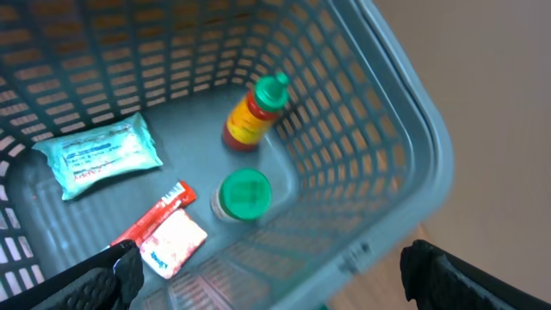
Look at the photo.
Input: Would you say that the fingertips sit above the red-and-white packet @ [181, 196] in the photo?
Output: no
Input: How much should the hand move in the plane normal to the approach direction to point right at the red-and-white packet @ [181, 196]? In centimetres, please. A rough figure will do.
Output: 13 centimetres left and 15 centimetres down
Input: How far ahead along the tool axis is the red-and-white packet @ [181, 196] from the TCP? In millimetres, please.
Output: 252 millimetres
